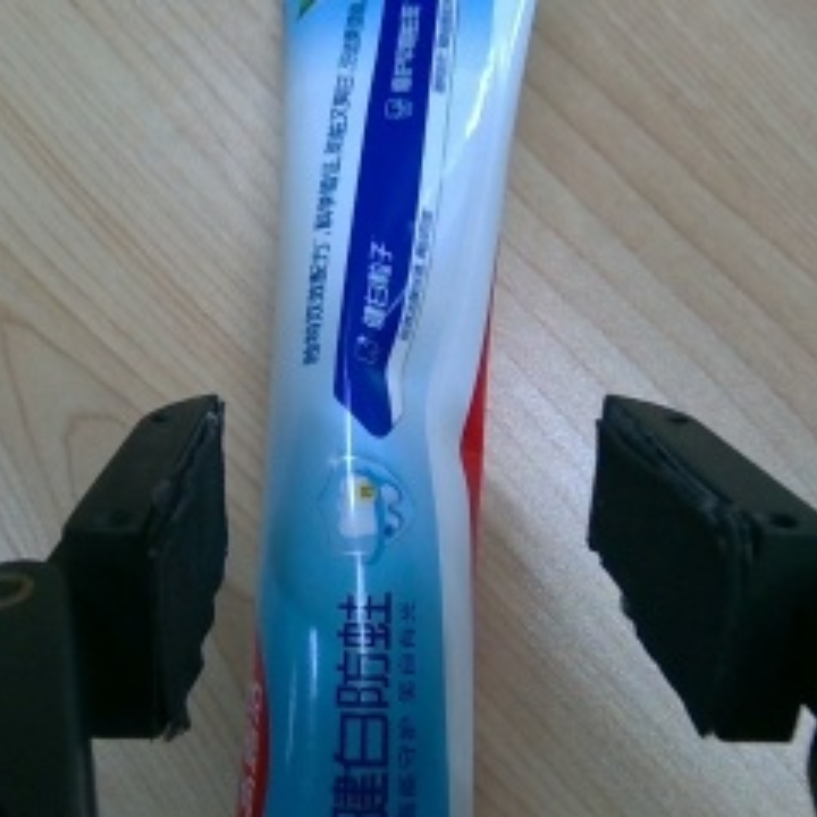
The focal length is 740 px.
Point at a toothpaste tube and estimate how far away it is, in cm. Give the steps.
Position in the image: (403, 66)
Endpoints: (273, 401), (477, 413)
Span in the image = √((477 − 273)² + (413 − 401)²) = 204 px
Real span ≈ 3.4 cm
Depth = focal length × real span ÷ span in the image = 740 × 3.4 ÷ 204 = 12.3 cm
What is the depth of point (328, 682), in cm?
10.8
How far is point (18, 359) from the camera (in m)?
0.16
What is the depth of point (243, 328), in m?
0.16
